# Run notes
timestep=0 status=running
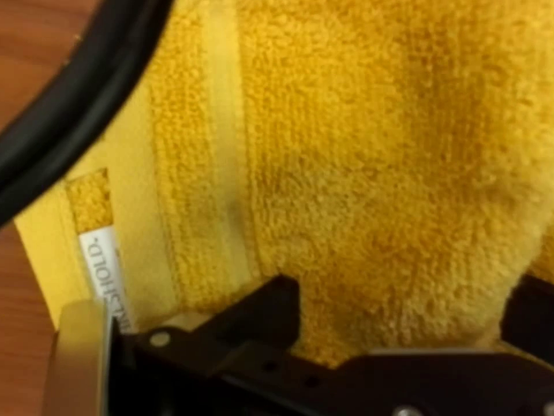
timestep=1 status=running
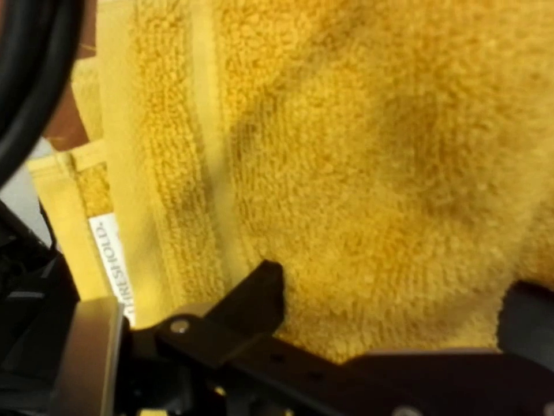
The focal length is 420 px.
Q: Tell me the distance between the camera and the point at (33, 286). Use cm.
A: 83.0 centimetres
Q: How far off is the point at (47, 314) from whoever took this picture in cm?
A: 77.5 centimetres
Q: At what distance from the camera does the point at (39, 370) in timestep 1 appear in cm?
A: 69.3 centimetres
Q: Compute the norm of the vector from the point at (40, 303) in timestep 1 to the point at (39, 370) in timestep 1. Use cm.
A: 14.1 centimetres
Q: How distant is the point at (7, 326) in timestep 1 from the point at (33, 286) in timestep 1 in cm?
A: 8.7 centimetres
